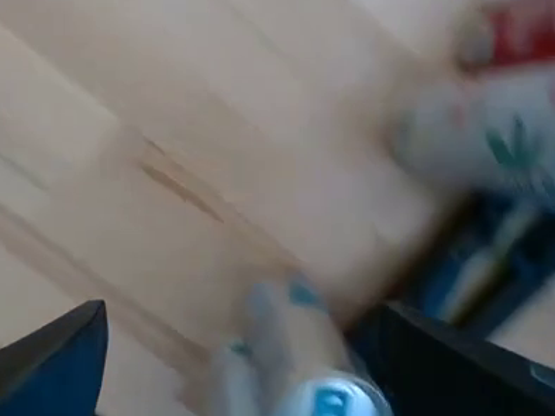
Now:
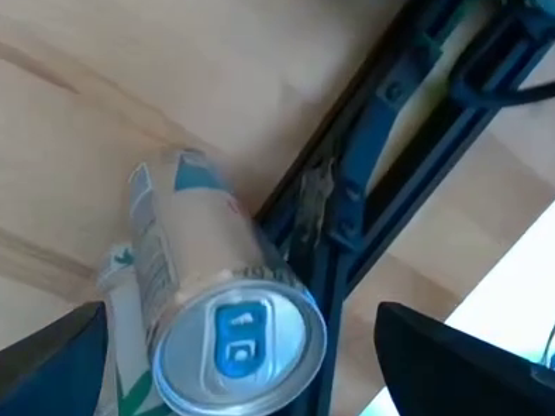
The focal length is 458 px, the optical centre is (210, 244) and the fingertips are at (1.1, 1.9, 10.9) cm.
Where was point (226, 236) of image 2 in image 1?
[323, 341]
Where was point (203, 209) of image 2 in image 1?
[308, 320]
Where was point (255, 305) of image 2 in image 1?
[342, 392]
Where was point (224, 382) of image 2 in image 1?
out of view
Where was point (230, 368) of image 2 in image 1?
out of view
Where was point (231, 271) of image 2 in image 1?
[327, 366]
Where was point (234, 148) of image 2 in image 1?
[328, 272]
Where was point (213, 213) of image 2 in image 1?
[315, 324]
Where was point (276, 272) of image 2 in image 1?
[359, 373]
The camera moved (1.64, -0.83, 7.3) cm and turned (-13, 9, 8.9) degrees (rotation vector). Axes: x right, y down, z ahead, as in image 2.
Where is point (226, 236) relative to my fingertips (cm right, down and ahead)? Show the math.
In image 1: (323, 341)
Lens distortion: small
Without the rotation = (323, 341) rotated by (13, -9, -8.9) degrees = (253, 222)
Parallax in x = 253 - 226 = 27 px
Pixels from centre = 253 - 210 = 43 px
Depth = (focal length * move right - pixels from centre * move ahead) / parallax = (458 * 1.64 - 43 * 7.3) / 27 = (751.12 - 313.9) / 27 = 437.22 / 27 = 16.2 cm
Right of the camera = (x - centre x) * depth / focal length = (226 - 210) * 16.2 / 458 = 0.6 cm
Down from the camera = (y - centre y) * depth / focal length = (236 - 244) * 16.2 / 458 = -0.3 cm
Offset = (right, down, depth) - fingertips = (0.6, -0.3, 16.2) - (1.1, 1.9, 10.9) = (-0.5, -2.2, 5.3) cm
Would closing now pinch that exact spot? no
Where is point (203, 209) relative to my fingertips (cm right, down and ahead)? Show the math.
In image 1: (308, 320)
Lens distortion: small
Without the rotation = (308, 320) rotated by (13, -9, -8.9) degrees = (236, 205)
Parallax in x = 236 - 203 = 33 px
Pixels from centre = 236 - 210 = 26 px
Depth = (focal length * move right - pixels from centre * move ahead) / parallax = (458 * 1.64 - 26 * 7.3) / 33 = (751.12 - 189.8) / 33 = 561.32 / 33 = 17.0 cm
Right of the camera = (x - centre x) * depth / focal length = (203 - 210) * 17.0 / 458 = -0.3 cm
Down from the camera = (y - centre y) * depth / focal length = (209 - 244) * 17.0 / 458 = -1.3 cm
Offset = (right, down, depth) - fingertips = (-0.3, -1.3, 17.0) - (1.1, 1.9, 10.9) = (-1.4, -3.2, 6.1) cm
Would closing now pinch that exact spot? no
